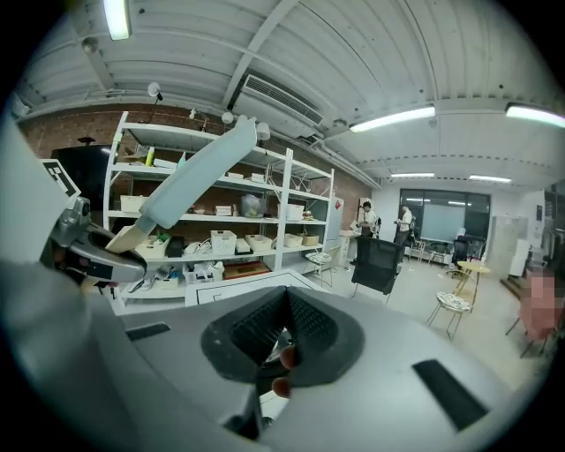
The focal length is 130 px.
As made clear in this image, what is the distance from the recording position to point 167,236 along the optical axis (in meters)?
1.146

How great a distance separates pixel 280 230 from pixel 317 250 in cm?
113.5

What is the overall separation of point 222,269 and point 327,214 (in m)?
1.907

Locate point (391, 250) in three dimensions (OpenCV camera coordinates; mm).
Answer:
(1068, 281, 1126)

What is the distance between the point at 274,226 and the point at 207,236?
1.174m

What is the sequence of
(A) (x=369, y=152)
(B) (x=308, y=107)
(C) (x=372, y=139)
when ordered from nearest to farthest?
(B) (x=308, y=107) → (C) (x=372, y=139) → (A) (x=369, y=152)

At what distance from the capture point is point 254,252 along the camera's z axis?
1.616 meters

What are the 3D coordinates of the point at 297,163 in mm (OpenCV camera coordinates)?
(164, -849, 1829)

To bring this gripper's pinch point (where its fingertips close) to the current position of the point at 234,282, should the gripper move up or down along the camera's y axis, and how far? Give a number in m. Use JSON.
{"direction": "down", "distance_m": 0.246}

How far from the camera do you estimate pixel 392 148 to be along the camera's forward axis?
2399 millimetres

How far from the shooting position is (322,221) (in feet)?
8.268

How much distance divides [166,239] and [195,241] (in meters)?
0.643

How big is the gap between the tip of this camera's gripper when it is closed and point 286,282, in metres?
0.624

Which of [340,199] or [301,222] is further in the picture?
[340,199]

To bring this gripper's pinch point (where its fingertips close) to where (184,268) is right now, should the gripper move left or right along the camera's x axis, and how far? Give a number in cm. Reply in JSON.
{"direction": "left", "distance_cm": 107.0}

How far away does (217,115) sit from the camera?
5.332 feet

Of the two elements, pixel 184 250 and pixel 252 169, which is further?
pixel 252 169

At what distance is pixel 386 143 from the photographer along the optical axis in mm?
2292

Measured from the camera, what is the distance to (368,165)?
11.318ft

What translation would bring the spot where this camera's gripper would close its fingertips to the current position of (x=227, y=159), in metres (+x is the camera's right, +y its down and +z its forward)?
(-0.063, -0.129, 0.038)

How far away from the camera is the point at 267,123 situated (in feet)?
6.297

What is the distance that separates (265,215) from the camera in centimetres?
165.8

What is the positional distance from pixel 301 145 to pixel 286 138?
1.296 feet

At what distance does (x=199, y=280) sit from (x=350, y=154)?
420.7 cm

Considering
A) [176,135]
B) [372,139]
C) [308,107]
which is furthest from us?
[372,139]

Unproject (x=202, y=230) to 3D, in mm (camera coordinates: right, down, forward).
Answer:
(-1245, 125, 1808)

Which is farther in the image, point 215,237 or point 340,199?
point 340,199
